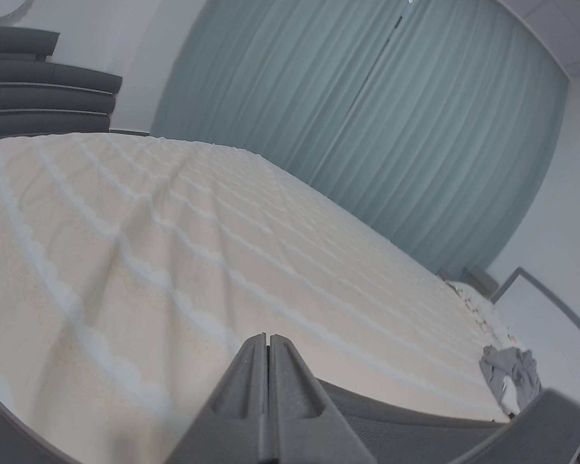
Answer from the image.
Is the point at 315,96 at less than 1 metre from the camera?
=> no
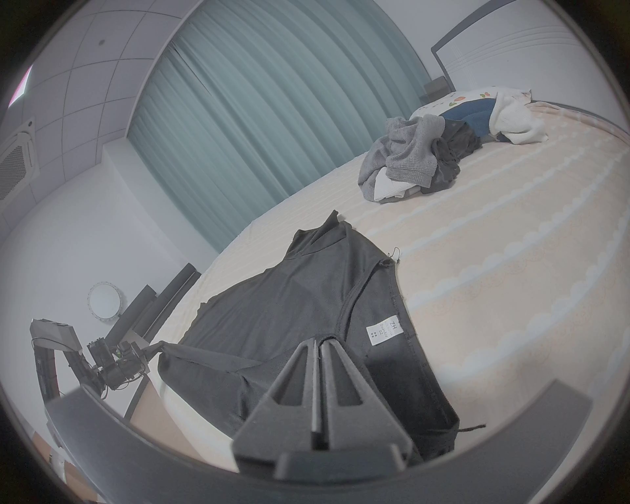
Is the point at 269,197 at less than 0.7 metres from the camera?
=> no
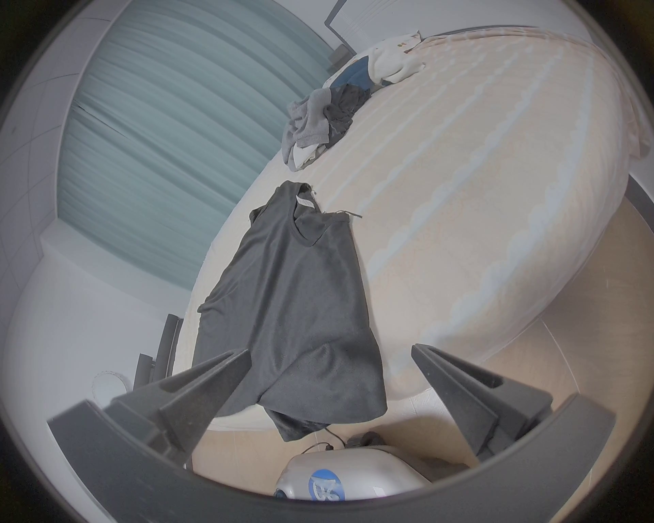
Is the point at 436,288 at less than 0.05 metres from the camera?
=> no
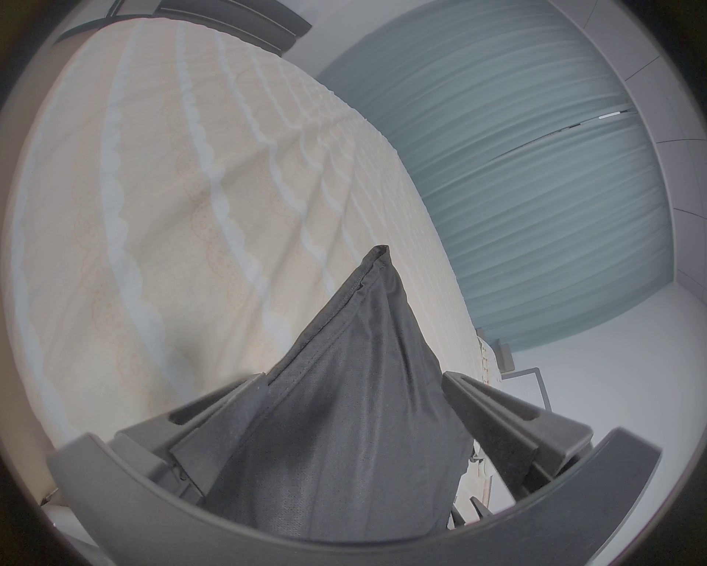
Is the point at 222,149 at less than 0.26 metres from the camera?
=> yes
